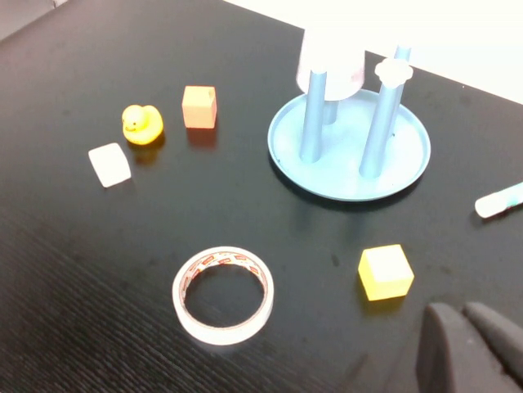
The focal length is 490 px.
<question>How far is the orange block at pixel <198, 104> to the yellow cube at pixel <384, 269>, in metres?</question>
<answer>0.315 m</answer>
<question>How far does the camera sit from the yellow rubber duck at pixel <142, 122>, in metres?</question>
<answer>0.597 m</answer>
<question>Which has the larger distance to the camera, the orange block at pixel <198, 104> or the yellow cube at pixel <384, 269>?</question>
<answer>the orange block</answer>
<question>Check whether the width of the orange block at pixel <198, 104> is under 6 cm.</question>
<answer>yes</answer>
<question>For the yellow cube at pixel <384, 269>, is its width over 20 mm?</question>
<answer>yes</answer>
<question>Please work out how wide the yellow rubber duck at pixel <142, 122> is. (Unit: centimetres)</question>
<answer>4.8 cm</answer>
